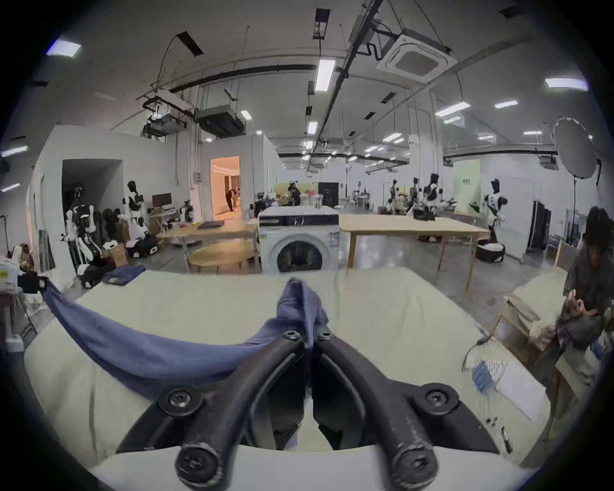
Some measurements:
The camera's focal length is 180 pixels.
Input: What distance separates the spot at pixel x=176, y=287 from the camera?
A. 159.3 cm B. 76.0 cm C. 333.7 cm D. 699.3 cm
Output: B
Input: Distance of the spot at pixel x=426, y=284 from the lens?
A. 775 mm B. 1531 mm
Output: A
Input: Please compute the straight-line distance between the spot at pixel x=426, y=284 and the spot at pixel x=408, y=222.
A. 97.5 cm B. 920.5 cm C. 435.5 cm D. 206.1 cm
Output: A
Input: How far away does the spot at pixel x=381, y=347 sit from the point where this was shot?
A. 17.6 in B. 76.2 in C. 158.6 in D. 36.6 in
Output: A
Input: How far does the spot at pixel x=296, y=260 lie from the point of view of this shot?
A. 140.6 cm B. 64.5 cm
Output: A
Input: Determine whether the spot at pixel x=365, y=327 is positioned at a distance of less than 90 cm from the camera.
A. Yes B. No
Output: A
